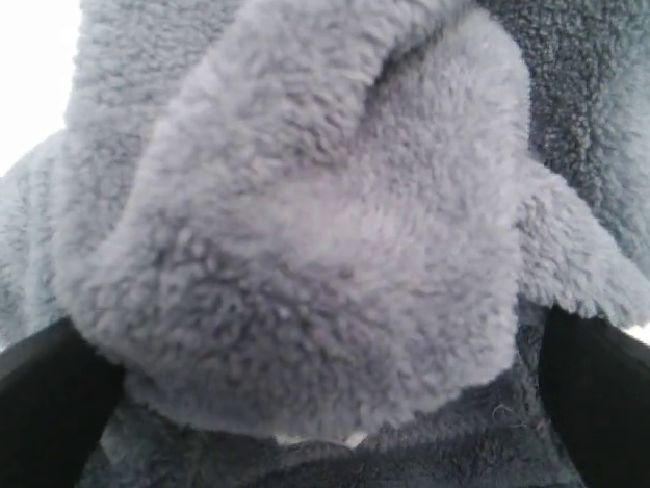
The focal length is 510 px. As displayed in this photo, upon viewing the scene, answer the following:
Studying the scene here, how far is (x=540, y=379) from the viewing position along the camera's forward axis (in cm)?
12.3

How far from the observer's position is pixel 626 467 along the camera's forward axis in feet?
0.300

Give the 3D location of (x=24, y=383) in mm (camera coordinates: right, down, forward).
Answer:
(-49, 23, 85)

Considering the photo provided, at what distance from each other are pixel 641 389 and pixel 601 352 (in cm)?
1.2

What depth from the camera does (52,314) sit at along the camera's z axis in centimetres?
10.5

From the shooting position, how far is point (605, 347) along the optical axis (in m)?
0.098

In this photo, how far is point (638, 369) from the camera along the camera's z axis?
0.089 m

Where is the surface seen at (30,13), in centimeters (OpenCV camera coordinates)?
(-16.2, -12.7, 28.0)

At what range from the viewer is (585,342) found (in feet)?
0.339

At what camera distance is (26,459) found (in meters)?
0.087

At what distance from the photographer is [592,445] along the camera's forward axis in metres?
0.102

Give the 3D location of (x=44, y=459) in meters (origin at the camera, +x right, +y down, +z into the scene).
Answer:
(-0.049, 0.037, 0.092)

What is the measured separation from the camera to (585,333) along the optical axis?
0.340 feet
